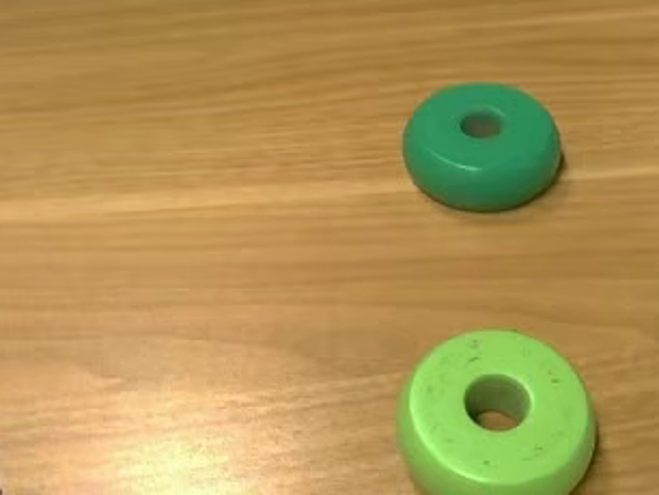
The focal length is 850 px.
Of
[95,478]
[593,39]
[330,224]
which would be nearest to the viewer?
[95,478]

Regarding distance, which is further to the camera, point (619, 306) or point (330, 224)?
point (330, 224)

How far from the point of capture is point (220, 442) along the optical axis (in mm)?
245

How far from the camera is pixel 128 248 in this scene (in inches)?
11.91

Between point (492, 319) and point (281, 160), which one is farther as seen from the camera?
point (281, 160)

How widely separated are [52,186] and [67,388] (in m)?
0.097

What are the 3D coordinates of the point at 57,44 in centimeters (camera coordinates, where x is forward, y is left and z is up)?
(40.0, 12.8, 9.6)

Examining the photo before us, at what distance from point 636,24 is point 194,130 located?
8.13 inches

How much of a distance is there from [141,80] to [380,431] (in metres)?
0.206

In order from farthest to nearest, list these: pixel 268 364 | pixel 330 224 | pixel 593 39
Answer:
pixel 593 39 → pixel 330 224 → pixel 268 364

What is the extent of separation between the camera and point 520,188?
0.955ft

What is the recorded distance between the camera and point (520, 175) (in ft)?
0.949

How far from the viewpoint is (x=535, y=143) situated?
0.295 m

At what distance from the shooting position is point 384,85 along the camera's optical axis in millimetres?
358

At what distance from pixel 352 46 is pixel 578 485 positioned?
226mm

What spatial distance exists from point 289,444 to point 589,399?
0.083 meters

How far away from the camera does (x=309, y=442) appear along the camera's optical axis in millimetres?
243

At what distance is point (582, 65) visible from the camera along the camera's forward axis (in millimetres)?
356

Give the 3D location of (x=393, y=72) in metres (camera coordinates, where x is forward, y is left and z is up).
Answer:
(0.364, -0.028, 0.077)

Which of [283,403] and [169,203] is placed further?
[169,203]

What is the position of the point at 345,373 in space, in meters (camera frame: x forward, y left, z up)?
(0.258, -0.005, -0.038)

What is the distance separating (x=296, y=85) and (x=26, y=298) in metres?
0.142

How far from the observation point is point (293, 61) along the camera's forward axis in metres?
0.375
